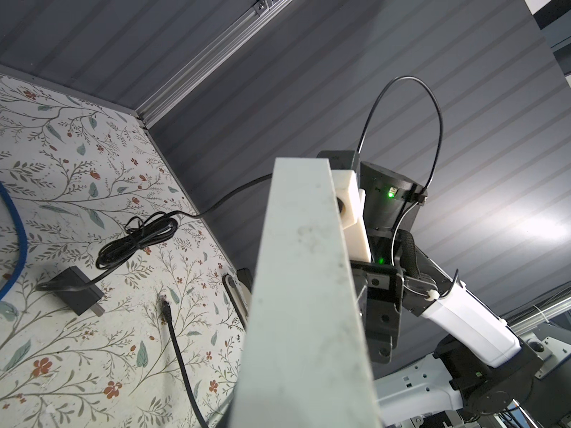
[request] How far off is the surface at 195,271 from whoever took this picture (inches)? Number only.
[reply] 20.7
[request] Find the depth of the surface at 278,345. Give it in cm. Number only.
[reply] 4.2
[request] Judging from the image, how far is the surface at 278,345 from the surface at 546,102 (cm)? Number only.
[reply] 86.6
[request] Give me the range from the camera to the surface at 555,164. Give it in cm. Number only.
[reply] 56.6
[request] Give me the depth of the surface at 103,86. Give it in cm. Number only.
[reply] 57.6
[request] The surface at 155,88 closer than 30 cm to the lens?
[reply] no
